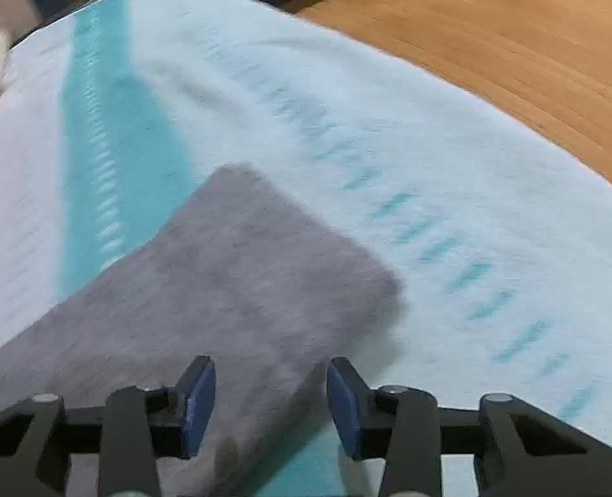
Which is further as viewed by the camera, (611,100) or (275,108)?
(611,100)

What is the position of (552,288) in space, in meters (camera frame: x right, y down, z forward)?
(0.107, 0.017, 0.187)

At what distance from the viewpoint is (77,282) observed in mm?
267

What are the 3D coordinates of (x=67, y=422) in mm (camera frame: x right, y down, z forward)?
(-44, 33, 77)

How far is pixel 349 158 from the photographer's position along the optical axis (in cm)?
27.5

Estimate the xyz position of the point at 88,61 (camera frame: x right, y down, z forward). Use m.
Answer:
(-0.291, -0.258, 0.565)

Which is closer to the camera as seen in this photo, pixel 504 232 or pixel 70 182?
pixel 504 232

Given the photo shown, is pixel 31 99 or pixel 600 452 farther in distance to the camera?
pixel 31 99

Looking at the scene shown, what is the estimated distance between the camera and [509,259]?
20.2 cm

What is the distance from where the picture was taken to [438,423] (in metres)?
0.080

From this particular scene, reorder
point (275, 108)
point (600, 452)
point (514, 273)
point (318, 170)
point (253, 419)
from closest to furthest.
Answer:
point (600, 452)
point (253, 419)
point (514, 273)
point (318, 170)
point (275, 108)

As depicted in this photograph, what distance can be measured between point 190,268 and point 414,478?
0.488 feet

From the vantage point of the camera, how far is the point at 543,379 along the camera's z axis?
16.2 cm

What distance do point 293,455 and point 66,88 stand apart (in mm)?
539

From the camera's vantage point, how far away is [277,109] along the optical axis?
0.332m

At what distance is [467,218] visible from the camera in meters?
0.225

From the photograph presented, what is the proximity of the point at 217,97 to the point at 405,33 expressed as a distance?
0.962 metres

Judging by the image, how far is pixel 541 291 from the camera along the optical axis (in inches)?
7.39

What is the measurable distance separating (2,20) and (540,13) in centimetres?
134.9

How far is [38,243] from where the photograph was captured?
308mm

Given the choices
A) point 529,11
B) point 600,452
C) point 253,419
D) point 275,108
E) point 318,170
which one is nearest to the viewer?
point 600,452

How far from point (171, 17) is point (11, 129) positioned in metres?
0.261

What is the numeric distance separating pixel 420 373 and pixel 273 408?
0.060 meters
